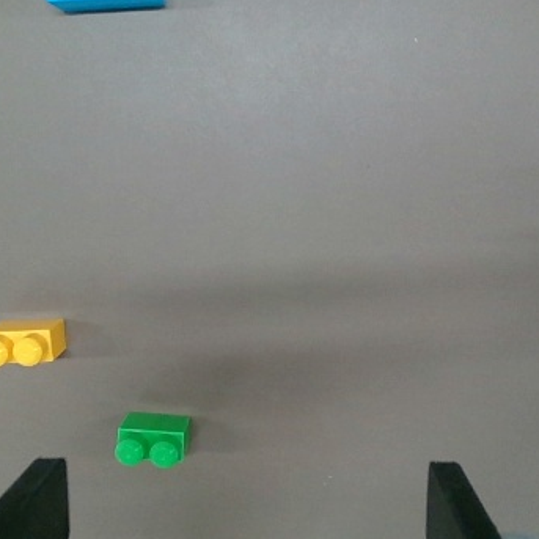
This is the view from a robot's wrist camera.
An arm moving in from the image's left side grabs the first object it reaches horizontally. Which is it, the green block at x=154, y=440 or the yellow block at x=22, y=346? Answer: the yellow block
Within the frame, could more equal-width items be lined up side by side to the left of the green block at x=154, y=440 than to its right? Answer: no
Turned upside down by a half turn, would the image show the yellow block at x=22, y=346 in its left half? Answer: no
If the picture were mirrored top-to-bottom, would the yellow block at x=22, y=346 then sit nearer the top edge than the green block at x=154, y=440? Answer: no
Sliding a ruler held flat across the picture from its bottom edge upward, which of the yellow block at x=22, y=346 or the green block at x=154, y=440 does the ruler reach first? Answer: the green block
